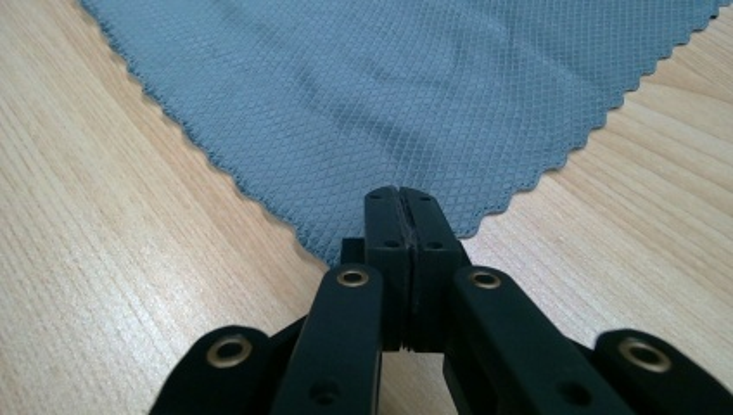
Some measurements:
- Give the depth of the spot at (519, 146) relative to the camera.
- 13.0cm.
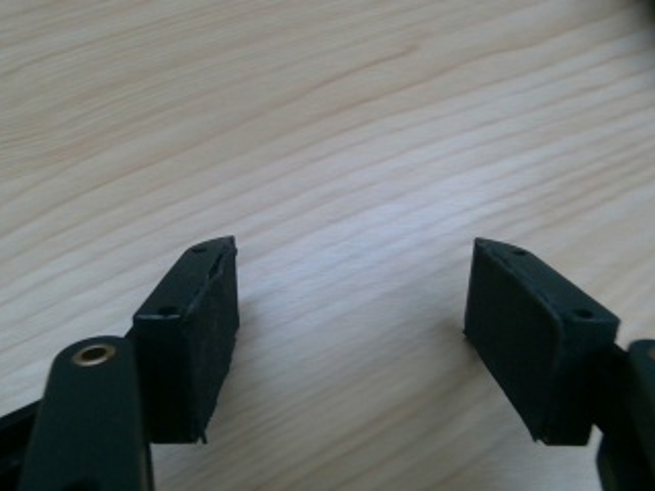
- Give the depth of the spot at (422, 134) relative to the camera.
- 14.3cm.
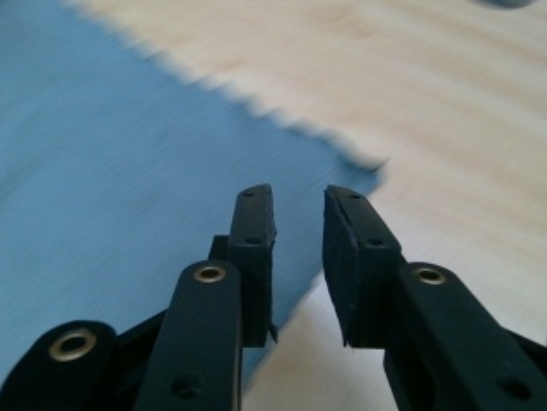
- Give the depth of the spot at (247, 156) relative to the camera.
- 16.0cm.
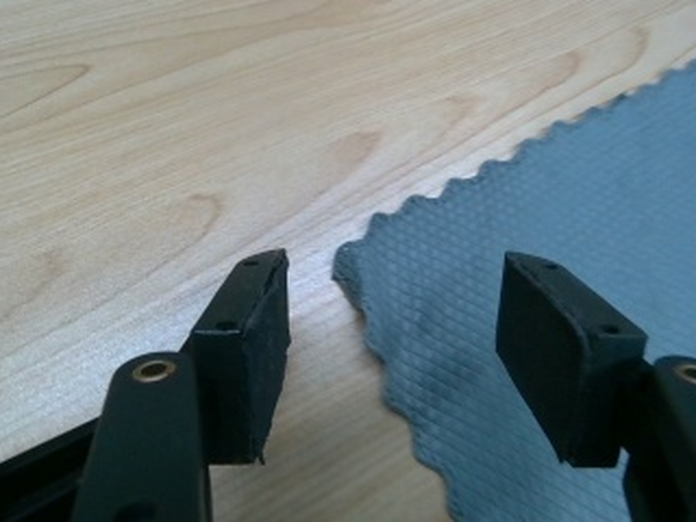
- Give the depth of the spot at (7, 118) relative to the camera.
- 13.6cm.
